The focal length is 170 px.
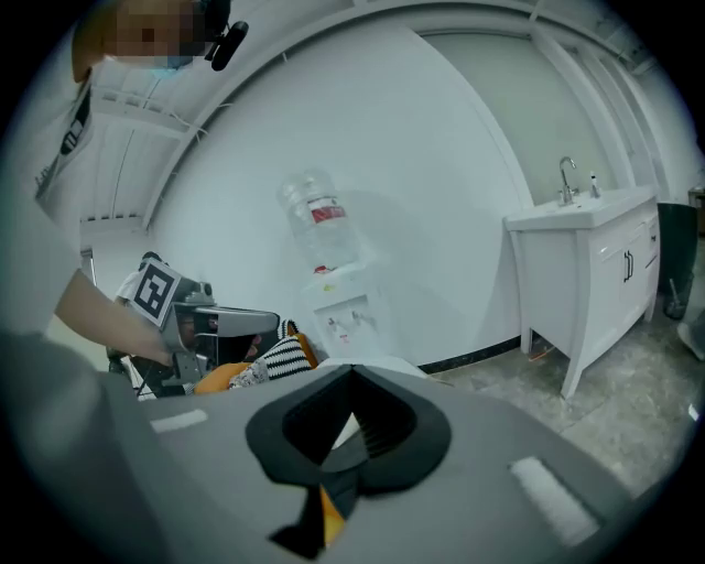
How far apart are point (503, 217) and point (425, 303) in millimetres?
626

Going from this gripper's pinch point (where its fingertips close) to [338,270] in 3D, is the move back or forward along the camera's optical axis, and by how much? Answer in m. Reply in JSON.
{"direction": "forward", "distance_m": 0.550}

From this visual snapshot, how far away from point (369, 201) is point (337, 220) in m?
0.282

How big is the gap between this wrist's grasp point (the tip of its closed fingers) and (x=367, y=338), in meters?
0.607

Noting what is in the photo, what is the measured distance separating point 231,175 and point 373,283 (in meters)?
1.381

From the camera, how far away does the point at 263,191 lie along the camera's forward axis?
0.968m

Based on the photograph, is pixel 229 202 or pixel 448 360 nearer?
pixel 448 360

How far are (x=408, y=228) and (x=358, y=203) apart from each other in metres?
0.293

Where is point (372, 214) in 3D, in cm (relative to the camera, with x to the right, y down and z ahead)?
(10.3, -35.5, 83.7)

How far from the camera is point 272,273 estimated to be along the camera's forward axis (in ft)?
3.577

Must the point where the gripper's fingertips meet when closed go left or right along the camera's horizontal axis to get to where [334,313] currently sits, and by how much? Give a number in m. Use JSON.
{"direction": "left", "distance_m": 0.069}

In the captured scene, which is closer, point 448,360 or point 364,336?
point 364,336

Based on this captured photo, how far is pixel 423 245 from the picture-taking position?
0.806 meters

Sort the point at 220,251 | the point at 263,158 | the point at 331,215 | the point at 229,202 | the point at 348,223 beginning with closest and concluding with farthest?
the point at 331,215 < the point at 348,223 < the point at 263,158 < the point at 229,202 < the point at 220,251

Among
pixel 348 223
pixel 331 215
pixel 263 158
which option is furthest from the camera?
pixel 263 158

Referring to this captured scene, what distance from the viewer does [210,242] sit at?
3.997ft

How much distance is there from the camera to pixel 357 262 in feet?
2.295

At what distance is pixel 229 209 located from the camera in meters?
1.082

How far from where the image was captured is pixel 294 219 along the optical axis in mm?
661

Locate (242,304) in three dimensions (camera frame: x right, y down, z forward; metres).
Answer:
(-0.926, 0.189, 1.252)

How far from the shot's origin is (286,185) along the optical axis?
0.637 m

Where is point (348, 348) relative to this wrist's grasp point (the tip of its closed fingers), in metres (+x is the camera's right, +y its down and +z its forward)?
(-0.013, 0.244, 0.609)

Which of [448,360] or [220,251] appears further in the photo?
[220,251]

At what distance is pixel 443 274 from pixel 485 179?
0.555 m

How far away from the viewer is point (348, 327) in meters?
0.683

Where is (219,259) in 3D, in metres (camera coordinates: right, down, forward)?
(-1.160, -0.197, 1.224)

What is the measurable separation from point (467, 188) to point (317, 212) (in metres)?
0.741
